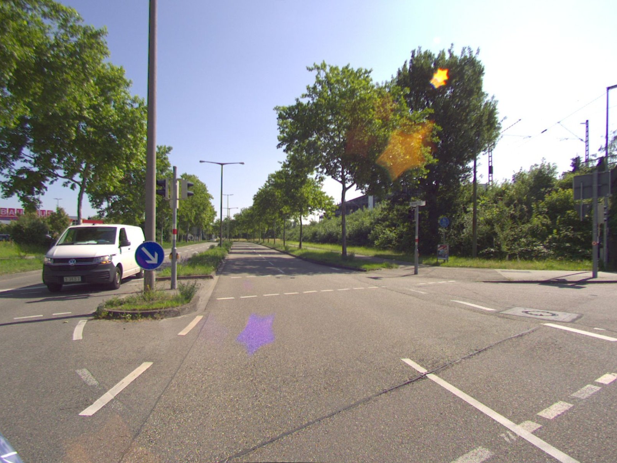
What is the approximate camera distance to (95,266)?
10506mm

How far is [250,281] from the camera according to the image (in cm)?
1428

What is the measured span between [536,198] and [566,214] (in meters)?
3.40

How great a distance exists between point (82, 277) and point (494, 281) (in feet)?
50.1

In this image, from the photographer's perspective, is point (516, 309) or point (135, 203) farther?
point (135, 203)

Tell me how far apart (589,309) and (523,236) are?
61.4ft

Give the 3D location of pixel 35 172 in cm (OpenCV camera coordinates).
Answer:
(-1893, -398, 2548)

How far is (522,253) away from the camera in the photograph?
82.5ft

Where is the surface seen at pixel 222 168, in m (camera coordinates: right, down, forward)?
(-10.13, -7.20, 44.71)

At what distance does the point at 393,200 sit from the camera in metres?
32.1

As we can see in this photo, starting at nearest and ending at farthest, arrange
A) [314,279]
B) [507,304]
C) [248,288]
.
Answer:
[507,304], [248,288], [314,279]

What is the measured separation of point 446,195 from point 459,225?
3022 millimetres

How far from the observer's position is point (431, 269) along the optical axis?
21.7m

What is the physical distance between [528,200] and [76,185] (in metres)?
32.6

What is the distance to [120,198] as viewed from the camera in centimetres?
3763

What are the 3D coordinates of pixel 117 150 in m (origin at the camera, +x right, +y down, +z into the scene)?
(-11.99, -4.97, 23.41)

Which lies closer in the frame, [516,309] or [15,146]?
[516,309]

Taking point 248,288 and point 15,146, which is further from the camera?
point 15,146

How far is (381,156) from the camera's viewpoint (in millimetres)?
21776

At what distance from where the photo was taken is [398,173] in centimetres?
2422

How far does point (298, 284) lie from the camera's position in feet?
43.9

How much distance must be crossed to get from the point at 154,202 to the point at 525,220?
121ft

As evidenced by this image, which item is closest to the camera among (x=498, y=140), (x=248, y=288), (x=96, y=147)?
(x=248, y=288)
